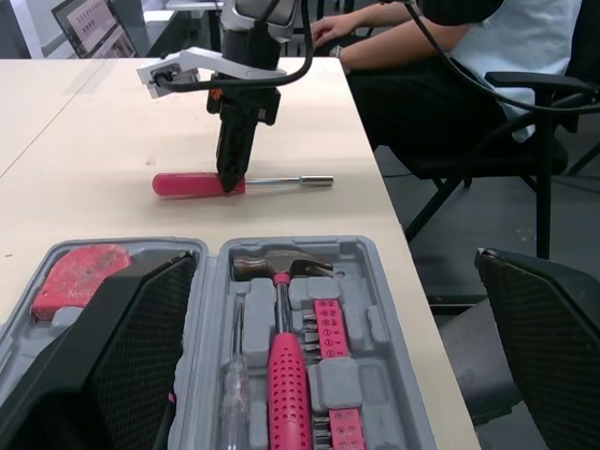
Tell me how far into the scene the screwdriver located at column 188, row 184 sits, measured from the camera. 39.5 centimeters
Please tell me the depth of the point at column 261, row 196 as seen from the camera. 40.3 centimeters
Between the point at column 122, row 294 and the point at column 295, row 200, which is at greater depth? the point at column 295, row 200
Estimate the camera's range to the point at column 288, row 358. 24.5 centimeters
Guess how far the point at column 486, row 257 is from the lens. 9.9 centimeters
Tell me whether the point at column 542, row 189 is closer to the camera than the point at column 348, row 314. no
